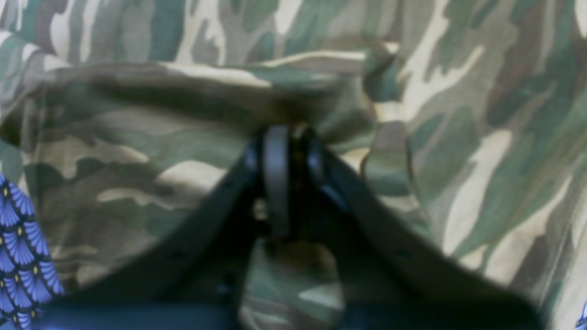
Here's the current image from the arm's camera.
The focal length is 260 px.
Query: Please determine whether pixel column 28, row 33 is closer to the camera than pixel column 545, row 34. Reply YES or NO.
Result: NO
Query: How far apart, point to point, are pixel column 439, row 152 and pixel column 28, row 33? I need it in mm. A rough figure will do. Reply in plain English.
Result: 215 mm or so.
Query: Who is nearer to the camera, pixel column 541, row 255 or pixel column 109, row 162? Reply in plain English.
Result: Pixel column 541, row 255 is in front.
